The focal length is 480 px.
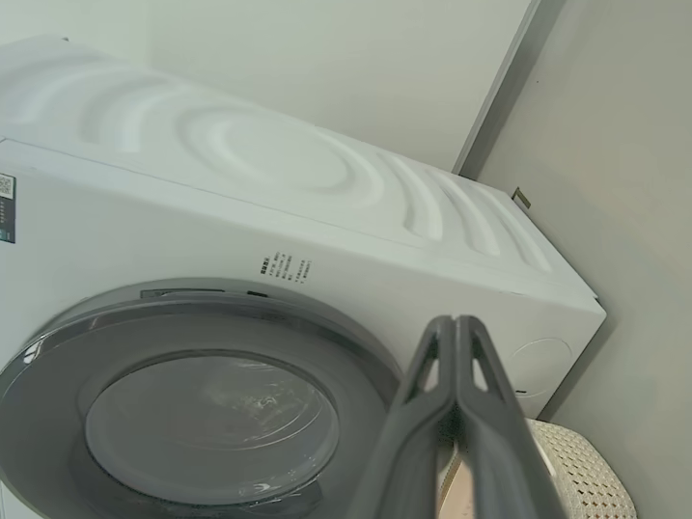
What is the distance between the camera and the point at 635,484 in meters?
0.501

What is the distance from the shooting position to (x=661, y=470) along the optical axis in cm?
47.4

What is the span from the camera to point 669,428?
48.3cm

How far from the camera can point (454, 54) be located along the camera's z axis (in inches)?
40.24

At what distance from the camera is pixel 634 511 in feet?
1.568

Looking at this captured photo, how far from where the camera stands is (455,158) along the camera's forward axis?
3.681 feet
